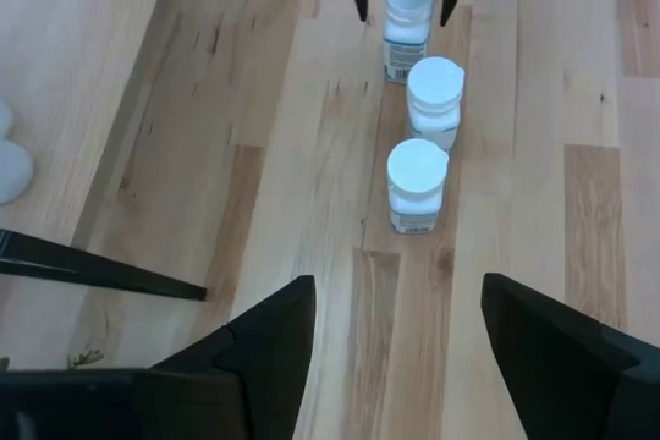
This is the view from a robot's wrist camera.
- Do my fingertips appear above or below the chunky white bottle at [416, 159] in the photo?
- below
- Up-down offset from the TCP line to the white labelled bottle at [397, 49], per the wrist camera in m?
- 0.08 m up
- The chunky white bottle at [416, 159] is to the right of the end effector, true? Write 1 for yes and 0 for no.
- 1
